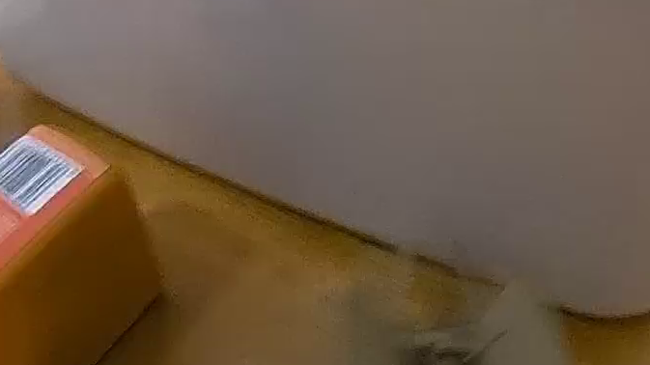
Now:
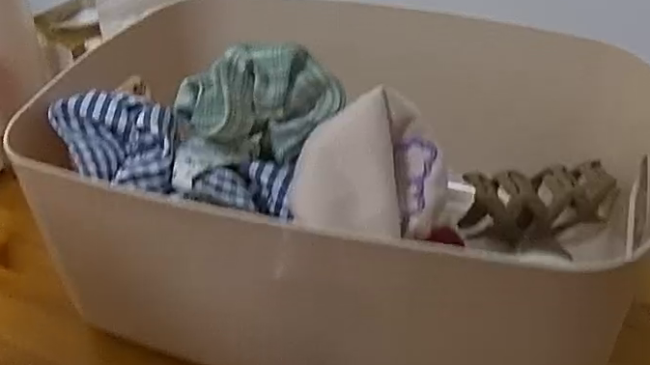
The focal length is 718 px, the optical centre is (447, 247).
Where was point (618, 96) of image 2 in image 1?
out of view
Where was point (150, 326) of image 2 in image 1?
[62, 73]
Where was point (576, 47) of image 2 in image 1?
out of view
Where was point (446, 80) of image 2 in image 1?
out of view
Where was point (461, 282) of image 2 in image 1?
out of view
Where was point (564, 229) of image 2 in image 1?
out of view
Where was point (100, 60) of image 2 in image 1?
out of view
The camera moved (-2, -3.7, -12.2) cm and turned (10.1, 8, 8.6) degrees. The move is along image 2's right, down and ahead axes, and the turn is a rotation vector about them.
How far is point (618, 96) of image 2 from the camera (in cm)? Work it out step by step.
In image 1: out of view, so can't triangulate
Estimated depth ≈ 37.6 cm
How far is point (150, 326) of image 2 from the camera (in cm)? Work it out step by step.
In image 1: (62, 73)
Lens distortion: too large to triangulate
Estimated depth ≈ 31.3 cm
